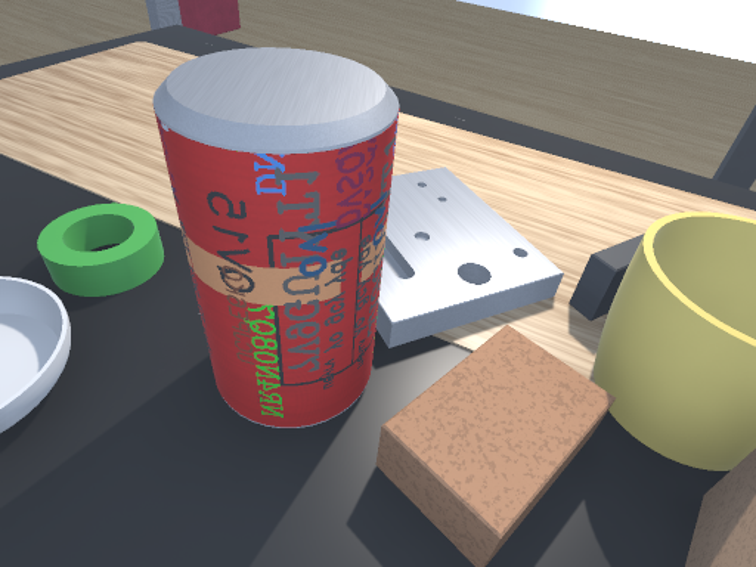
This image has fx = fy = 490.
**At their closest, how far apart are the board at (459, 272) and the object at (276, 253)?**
1 centimeter

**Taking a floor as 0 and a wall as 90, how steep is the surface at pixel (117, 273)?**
90 deg

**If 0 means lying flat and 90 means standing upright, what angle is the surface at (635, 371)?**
84 deg

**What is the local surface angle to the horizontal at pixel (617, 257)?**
0 deg

